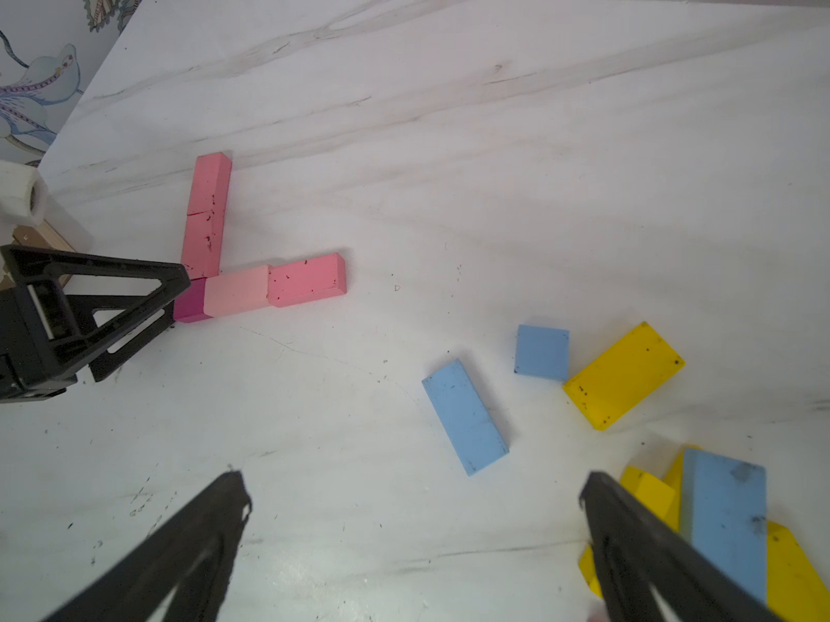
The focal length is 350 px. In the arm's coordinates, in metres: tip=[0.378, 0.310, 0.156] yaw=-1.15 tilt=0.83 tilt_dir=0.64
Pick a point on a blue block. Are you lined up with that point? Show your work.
Blue block: at (461, 411)
Spot straight below the gripper: (459, 460)
Gap right in the image ~ 0.003 m
Gap up in the image ~ 0.027 m
Image right, in the arm's axes = (cos(yaw), sin(yaw)) = (cos(-1.15), sin(-1.15)) = (0.408, -0.913)
Image up, in the arm's axes = (-sin(yaw), cos(yaw)) = (0.913, 0.408)
Move = gap right * image right + gap up * image up = 0.003 * (0.408, -0.913) + 0.027 * (0.913, 0.408) = (0.026, 0.008) m
New position = tip + move = (0.378, 0.310) + (0.026, 0.008) = (0.404, 0.318) m
Distance to move = sqrt(0.026**2 + 0.008**2) = 0.027 m
Lined up (within 0.02 m)? 0.027 >= 0.02, so no
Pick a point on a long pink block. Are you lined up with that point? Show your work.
Long pink block: at (313, 279)
Spot straight below the gripper: (459, 460)
Gap right in the image ~ -0.107 m
Gap up in the image ~ 0.119 m
Image right, in the arm's axes = (cos(yaw), sin(yaw)) = (cos(-1.15), sin(-1.15)) = (0.408, -0.913)
Image up, in the arm's axes = (-sin(yaw), cos(yaw)) = (0.913, 0.408)
Move = gap right * image right + gap up * image up = -0.107 * (0.408, -0.913) + 0.119 * (0.913, 0.408) = (0.065, 0.146) m
New position = tip + move = (0.378, 0.310) + (0.065, 0.146) = (0.443, 0.456) m
Distance to move = sqrt(0.065**2 + 0.146**2) = 0.160 m
Lined up (within 0.02 m)? 0.160 >= 0.02, so no
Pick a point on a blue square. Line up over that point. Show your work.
Blue square: at (541, 344)
Spot straight below the gripper: (459, 460)
Gap right in the image ~ 0.055 m
Gap up in the image ~ 0.064 m
Image right, in the arm's axes = (cos(yaw), sin(yaw)) = (cos(-1.15), sin(-1.15)) = (0.408, -0.913)
Image up, in the arm's axes = (-sin(yaw), cos(yaw)) = (0.913, 0.408)
Move = gap right * image right + gap up * image up = 0.055 * (0.408, -0.913) + 0.064 * (0.913, 0.408) = (0.081, -0.024) m
New position = tip + move = (0.378, 0.310) + (0.081, -0.024) = (0.459, 0.286) m
Distance to move = sqrt(0.081**2 + (-0.024)**2) = 0.084 m
Lined up before the move (within 0.02 m)? 0.084 >= 0.02, so no
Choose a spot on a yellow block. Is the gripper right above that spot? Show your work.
Yellow block: at (641, 361)
Spot straight below the gripper: (459, 460)
Gap right in the image ~ 0.109 m
Gap up in the image ~ 0.052 m
Image right, in the arm's axes = (cos(yaw), sin(yaw)) = (cos(-1.15), sin(-1.15)) = (0.408, -0.913)
Image up, in the arm's axes = (-sin(yaw), cos(yaw)) = (0.913, 0.408)
Move = gap right * image right + gap up * image up = 0.109 * (0.408, -0.913) + 0.052 * (0.913, 0.408) = (0.092, -0.078) m
New position = tip + move = (0.378, 0.310) + (0.092, -0.078) = (0.470, 0.232) m
Distance to move = sqrt(0.092**2 + (-0.078)**2) = 0.121 m
Lined up (within 0.02 m)? 0.121 >= 0.02, so no
